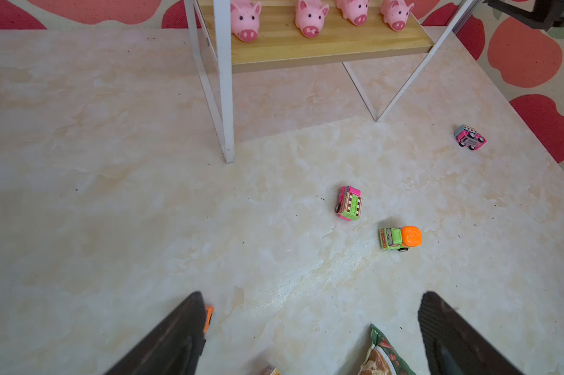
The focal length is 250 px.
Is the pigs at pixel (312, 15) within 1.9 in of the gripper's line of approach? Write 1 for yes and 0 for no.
0
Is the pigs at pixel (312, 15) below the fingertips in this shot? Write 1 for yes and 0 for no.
0
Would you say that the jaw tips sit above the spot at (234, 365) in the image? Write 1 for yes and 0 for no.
1
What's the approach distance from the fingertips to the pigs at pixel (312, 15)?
~0.234 m
